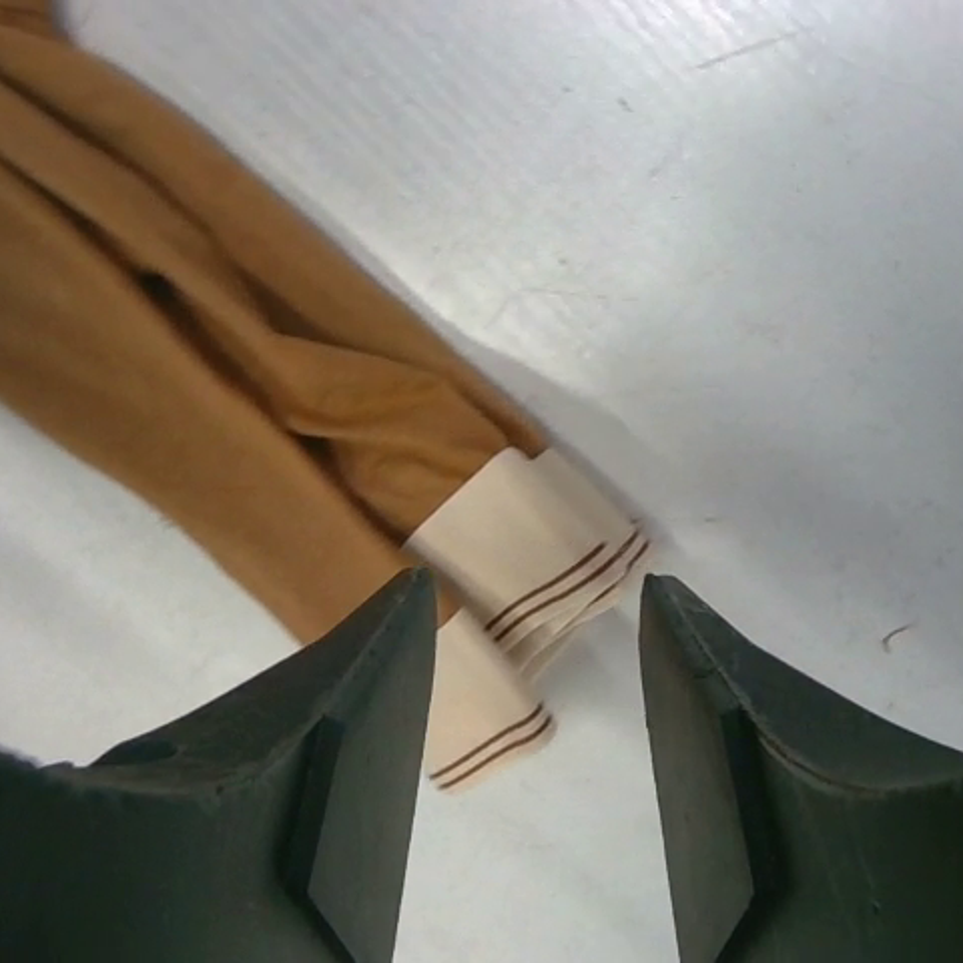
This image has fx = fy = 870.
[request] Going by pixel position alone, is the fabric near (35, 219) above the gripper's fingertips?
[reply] yep
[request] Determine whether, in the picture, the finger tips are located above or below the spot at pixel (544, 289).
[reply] below
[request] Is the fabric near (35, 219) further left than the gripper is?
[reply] yep
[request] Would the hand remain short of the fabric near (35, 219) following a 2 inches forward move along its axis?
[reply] yep
